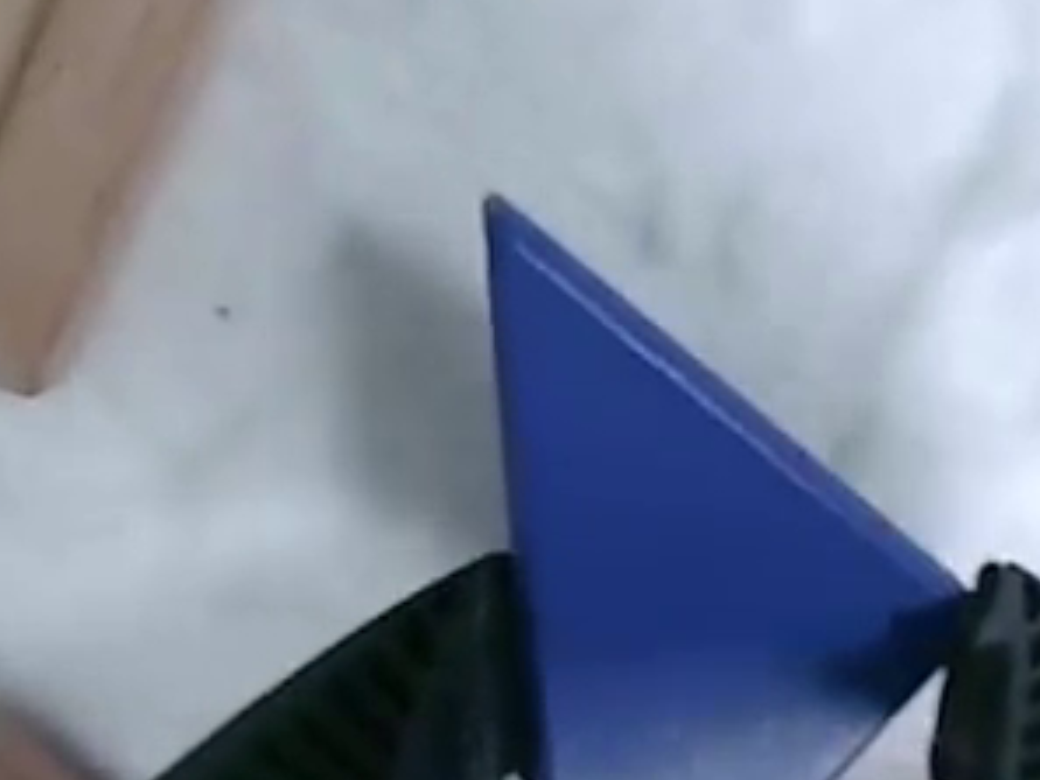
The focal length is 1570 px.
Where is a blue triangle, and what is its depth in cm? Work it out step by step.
Position in the image: (730, 617)
Opposite edges: (529, 624), (958, 587)
Span in the image = √((958 - 529)² + (624 - 587)²) = 431 px
Actual span ≈ 3.2 cm
Distance from the camera = focal length × actual span / span in the image = 1570 × 3.2 / 431 = 11.7 cm
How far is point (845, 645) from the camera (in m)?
0.116
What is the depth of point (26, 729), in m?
0.140
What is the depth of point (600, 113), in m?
0.123
